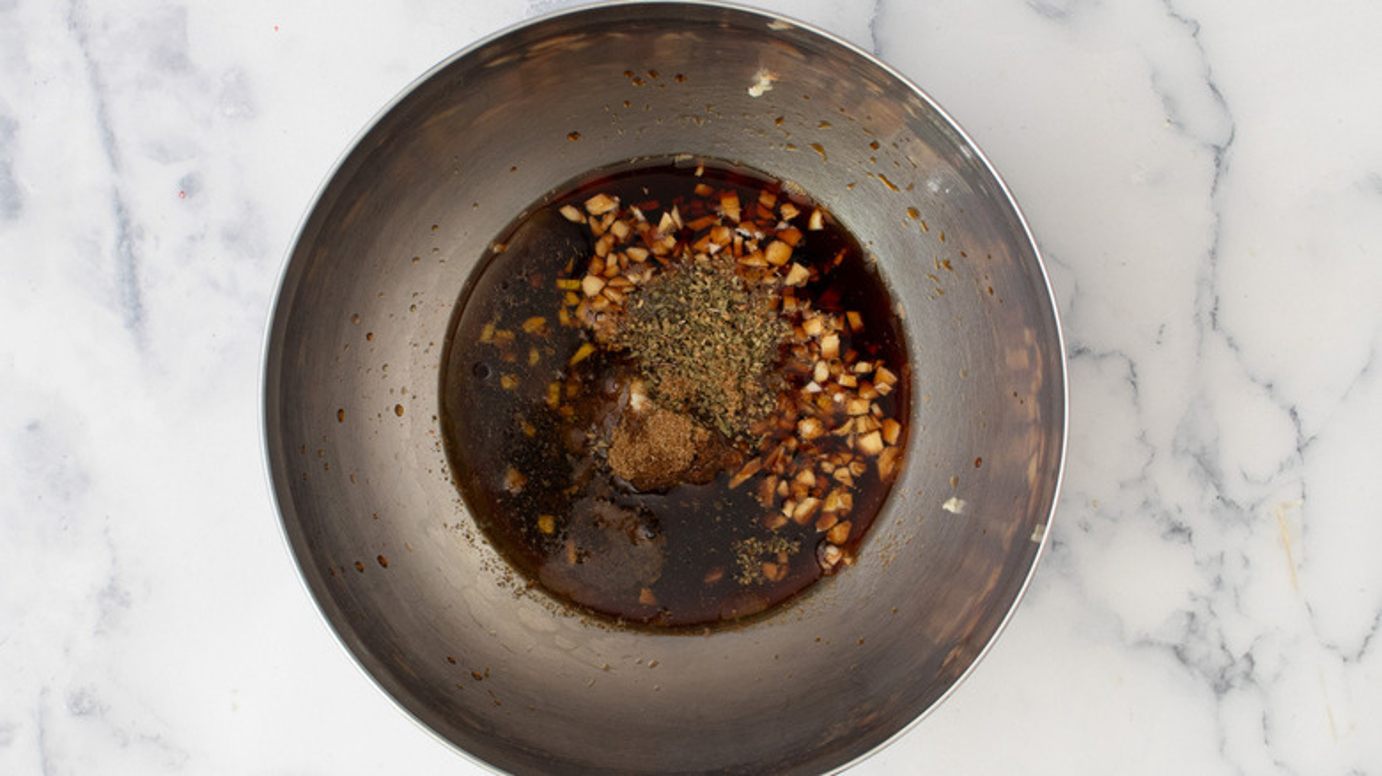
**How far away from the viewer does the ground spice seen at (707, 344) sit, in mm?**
264 millimetres

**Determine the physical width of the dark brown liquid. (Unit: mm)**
136 millimetres

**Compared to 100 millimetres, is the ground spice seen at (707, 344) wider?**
no

